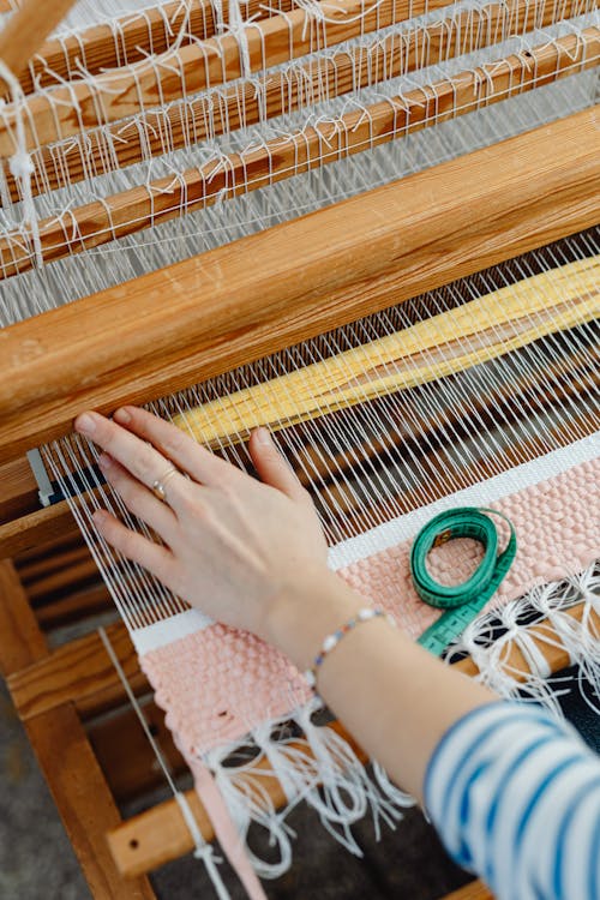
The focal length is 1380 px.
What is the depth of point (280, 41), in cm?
93.8
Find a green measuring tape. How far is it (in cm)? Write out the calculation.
Pixel: (469, 588)
Opposite edges: (433, 653), (479, 509)
Size in the image = sqrt((479 - 433)**2 + (653 - 509)**2) = 151 px
Physical size ~ 10.0 cm
Depth = focal length * physical size / size in the image = 1380 * 10.0 / 151 = 91.4 cm
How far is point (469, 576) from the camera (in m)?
0.936
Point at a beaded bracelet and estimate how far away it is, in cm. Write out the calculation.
Pixel: (339, 636)
Opposite edges: (304, 675), (375, 609)
Size in the image = sqrt((375 - 304)**2 + (675 - 609)**2) = 97 px
Physical size ~ 5.6 cm
Depth = focal length * physical size / size in the image = 1380 * 5.6 / 97 = 79.7 cm
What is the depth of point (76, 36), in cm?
89.2
